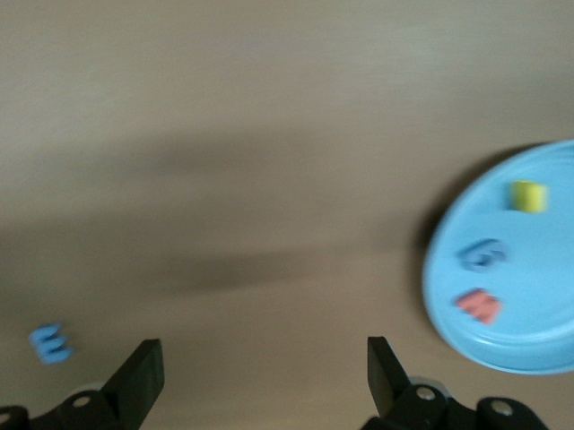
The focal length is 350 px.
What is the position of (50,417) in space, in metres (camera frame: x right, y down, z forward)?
(-0.071, 0.060, 0.103)

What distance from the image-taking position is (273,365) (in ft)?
1.075

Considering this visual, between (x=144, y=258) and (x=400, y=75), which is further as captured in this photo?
(x=144, y=258)

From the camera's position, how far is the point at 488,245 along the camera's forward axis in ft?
0.903

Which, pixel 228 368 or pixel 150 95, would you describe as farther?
pixel 228 368

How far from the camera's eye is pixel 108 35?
0.243 metres

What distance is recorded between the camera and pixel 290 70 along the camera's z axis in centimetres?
24.7

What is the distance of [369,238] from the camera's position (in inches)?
11.22

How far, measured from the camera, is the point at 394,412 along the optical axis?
0.095 metres

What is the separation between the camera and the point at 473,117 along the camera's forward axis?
254 millimetres

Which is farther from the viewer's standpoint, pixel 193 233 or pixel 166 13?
pixel 193 233

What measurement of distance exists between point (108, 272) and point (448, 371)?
324 millimetres

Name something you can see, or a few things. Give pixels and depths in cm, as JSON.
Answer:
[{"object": "red letter", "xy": [478, 306], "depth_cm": 29.4}, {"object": "blue plate", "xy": [539, 296], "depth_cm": 29.4}]

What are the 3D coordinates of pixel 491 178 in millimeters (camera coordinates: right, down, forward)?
(142, -27, 242)

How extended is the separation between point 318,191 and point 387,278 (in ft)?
0.317

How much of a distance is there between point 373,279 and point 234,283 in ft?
0.392

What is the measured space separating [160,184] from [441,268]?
23.7cm

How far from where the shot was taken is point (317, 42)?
241 millimetres
